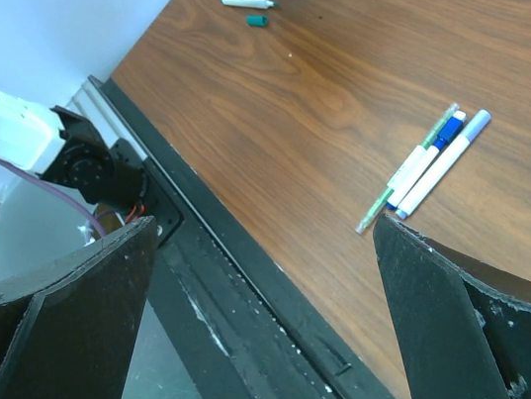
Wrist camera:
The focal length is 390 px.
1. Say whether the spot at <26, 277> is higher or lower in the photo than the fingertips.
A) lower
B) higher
A
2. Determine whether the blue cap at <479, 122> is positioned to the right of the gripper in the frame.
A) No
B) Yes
B
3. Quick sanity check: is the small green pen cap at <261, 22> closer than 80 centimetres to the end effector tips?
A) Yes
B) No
A
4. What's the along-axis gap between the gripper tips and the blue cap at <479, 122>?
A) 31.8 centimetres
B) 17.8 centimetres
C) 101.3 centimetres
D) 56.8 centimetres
B
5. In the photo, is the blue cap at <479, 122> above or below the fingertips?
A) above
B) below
A
